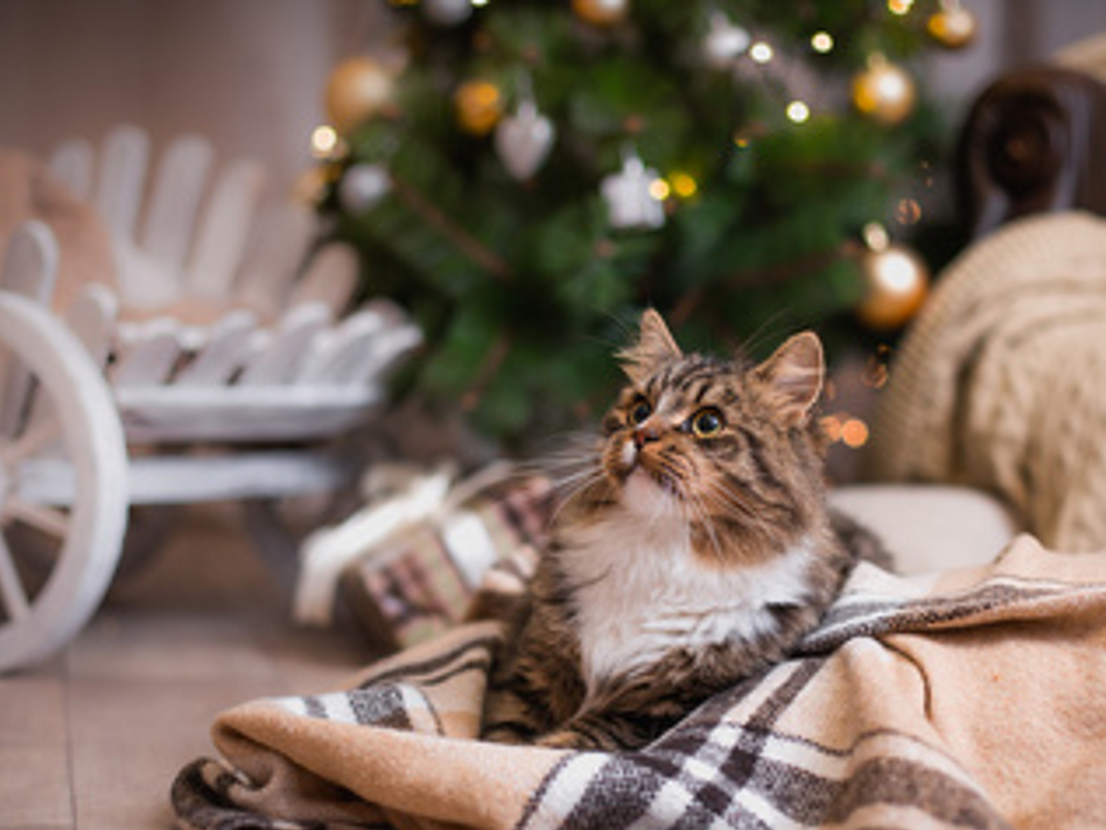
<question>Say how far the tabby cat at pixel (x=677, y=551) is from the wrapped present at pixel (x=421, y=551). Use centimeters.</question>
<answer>48.9 cm</answer>
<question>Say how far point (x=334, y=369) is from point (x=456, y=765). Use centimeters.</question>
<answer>77.5 cm</answer>
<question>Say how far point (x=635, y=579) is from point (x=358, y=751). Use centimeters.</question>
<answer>21.0 cm</answer>
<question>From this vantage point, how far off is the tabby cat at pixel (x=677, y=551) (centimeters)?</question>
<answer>129.0 cm</answer>
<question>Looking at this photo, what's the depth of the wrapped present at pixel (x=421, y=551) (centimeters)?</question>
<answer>173.3 cm</answer>
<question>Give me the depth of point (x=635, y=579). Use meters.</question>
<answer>1.303 m</answer>
